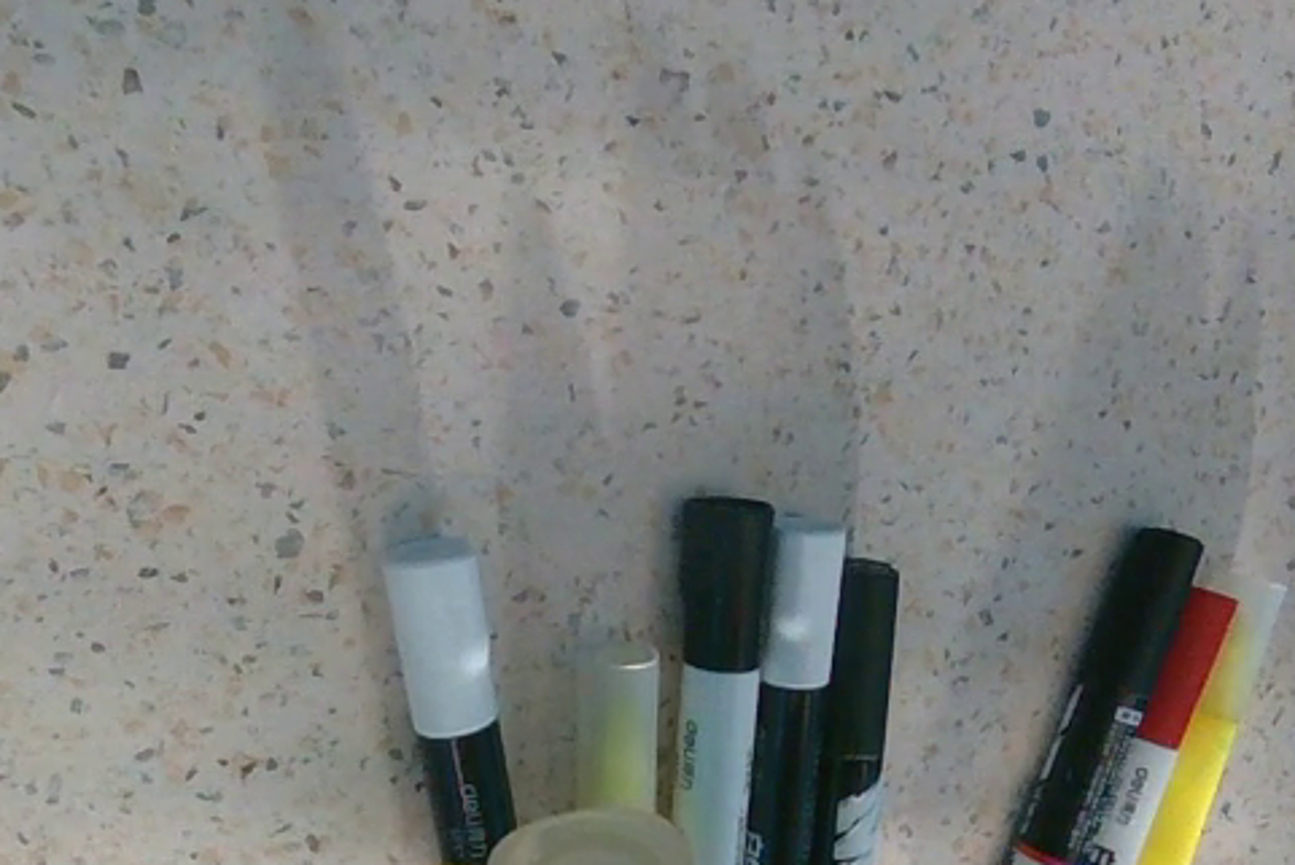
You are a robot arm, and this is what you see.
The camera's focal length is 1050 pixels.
Can you estimate how wide the white cap at (432, 572) actually is?

1.5cm

Length of the pen cap at (725, 532) (longest side)?

3.2cm

how big is the white cap at (432, 572) lengthwise

3.4cm

How wide is the pen cap at (725, 532) where the fingers would close on it?

1.6cm

